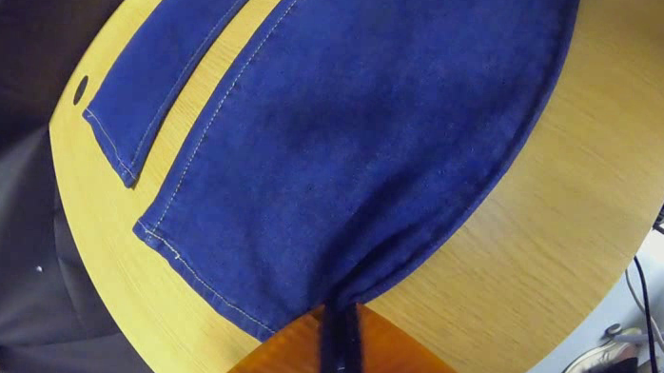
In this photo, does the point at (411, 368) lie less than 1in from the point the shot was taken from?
no
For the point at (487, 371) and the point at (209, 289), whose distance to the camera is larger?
the point at (209, 289)
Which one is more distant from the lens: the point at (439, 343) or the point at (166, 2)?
the point at (166, 2)
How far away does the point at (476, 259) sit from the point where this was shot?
4.8in
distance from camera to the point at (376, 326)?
4.3in
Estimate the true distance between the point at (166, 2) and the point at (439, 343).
18.6in
